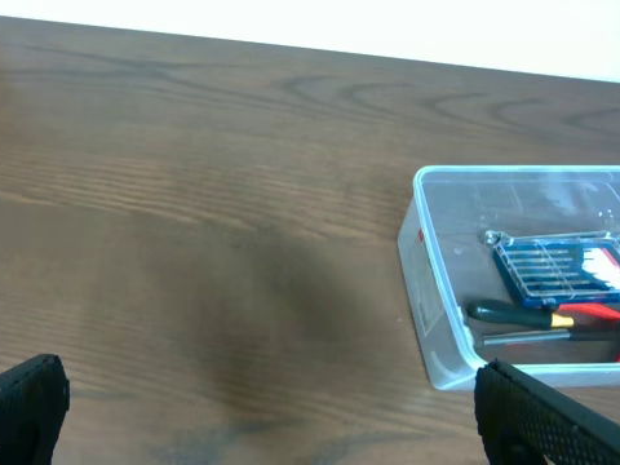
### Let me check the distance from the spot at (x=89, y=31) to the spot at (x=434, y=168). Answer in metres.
0.563

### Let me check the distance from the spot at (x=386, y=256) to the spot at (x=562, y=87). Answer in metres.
0.426

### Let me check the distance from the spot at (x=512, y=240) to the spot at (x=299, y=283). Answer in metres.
0.227

